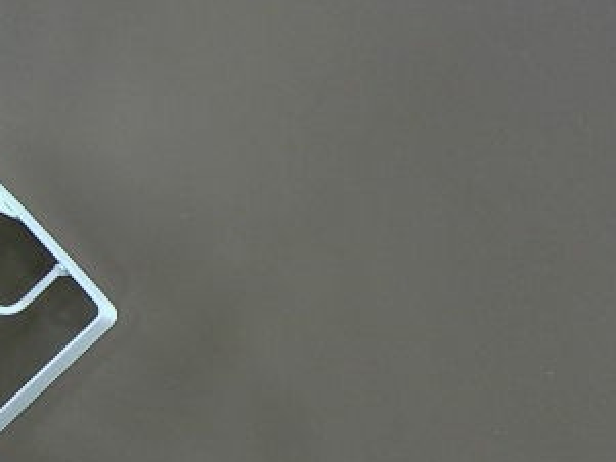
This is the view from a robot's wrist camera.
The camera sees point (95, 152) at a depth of 42.7 centimetres.
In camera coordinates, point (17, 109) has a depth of 43.8 centimetres.
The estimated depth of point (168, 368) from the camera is 40.0 centimetres.
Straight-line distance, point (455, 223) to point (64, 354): 16.8 centimetres.
